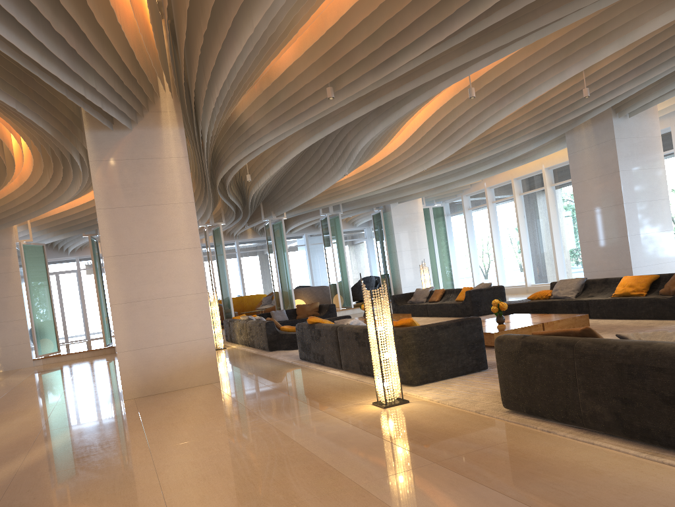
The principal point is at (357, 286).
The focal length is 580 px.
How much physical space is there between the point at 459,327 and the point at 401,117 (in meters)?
4.86

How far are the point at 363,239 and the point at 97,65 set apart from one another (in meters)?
22.0

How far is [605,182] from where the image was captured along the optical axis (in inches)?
453

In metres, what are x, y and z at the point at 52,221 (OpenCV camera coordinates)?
(-8.49, -1.83, 16.26)

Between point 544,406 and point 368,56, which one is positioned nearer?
point 544,406

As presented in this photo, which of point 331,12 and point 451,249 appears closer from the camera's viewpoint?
point 331,12

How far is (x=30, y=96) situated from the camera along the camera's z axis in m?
6.60

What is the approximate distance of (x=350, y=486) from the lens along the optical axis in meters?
3.28

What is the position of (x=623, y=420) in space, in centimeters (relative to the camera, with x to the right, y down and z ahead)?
(151, 76, 332)

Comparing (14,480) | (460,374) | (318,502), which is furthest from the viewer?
(460,374)

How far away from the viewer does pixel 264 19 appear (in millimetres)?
5466

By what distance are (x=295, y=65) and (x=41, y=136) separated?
4111 mm

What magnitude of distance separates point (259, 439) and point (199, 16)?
4072mm

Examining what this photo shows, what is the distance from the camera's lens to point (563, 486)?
287 centimetres

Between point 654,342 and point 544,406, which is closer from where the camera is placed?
point 654,342

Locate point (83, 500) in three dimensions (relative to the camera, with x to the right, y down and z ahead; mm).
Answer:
(-1740, 1348, 3708)

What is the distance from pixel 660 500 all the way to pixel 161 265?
6.70 metres

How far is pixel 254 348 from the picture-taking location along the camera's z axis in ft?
39.5

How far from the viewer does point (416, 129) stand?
1164 cm

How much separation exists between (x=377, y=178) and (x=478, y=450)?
12515 mm

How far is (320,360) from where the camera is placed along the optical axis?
26.9ft

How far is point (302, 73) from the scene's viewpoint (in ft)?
25.2

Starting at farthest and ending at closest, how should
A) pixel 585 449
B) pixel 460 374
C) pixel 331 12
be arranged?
pixel 331 12 > pixel 460 374 > pixel 585 449
